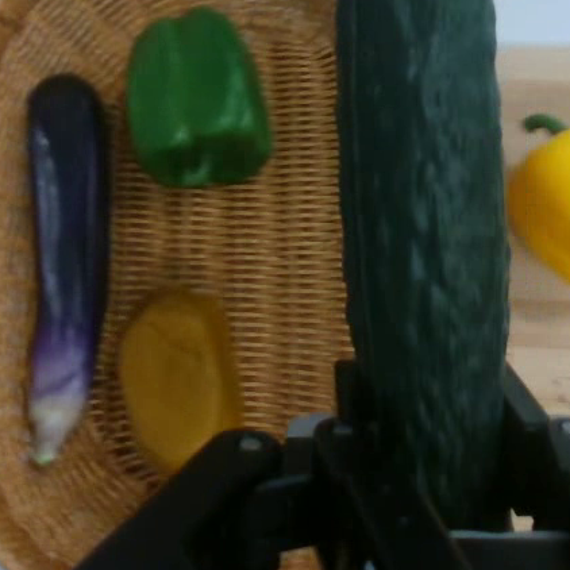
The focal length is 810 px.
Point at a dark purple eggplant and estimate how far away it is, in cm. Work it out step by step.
Pixel: (69, 160)
Edges: (68, 74), (68, 431)
Size in the image = 431 - 74 = 357 px
Real size ≈ 18.1 cm
Distance = focal length * real size / size in the image = 810 * 18.1 / 357 = 41.1 cm
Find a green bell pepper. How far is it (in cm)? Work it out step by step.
Pixel: (199, 123)
Edges: (178, 18), (211, 184)
Size in the image = sqrt((211 - 178)^2 + (184 - 18)^2) = 169 px
Real size ≈ 8.5 cm
Distance = focal length * real size / size in the image = 810 * 8.5 / 169 = 40.7 cm
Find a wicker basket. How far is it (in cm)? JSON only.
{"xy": [258, 243], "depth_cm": 42.8}
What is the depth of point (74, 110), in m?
0.416
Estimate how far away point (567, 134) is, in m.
0.367
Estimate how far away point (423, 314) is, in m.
0.139
